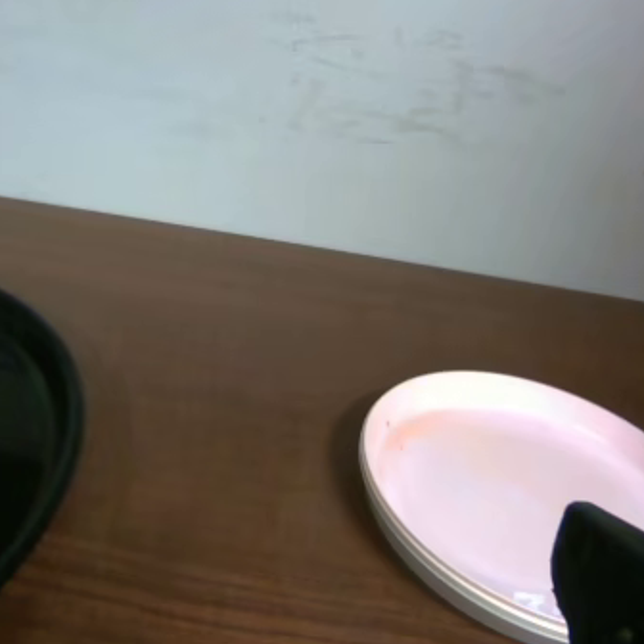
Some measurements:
**How far must the fingertips go to be at the round white shallow plate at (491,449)? Answer in mm. No need to be exact.**
332

